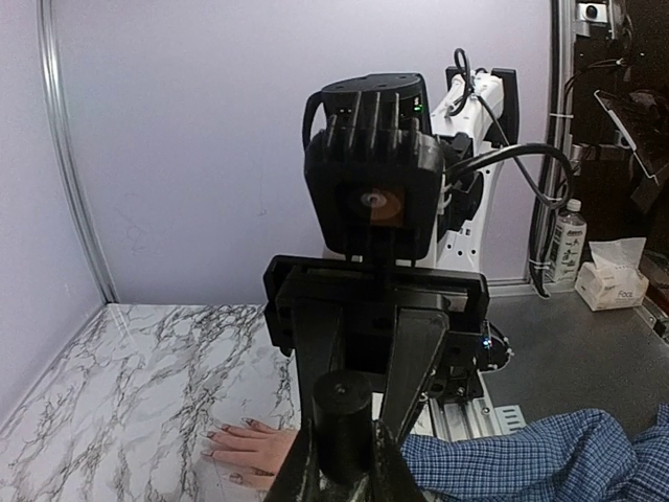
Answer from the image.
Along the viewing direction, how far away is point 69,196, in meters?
0.634 m.
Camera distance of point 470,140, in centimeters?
26.7 cm.
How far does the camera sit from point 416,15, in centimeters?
49.6 cm.
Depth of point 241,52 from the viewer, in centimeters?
53.8 cm.
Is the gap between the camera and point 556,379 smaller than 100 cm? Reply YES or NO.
YES.
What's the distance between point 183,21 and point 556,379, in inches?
34.9 in.
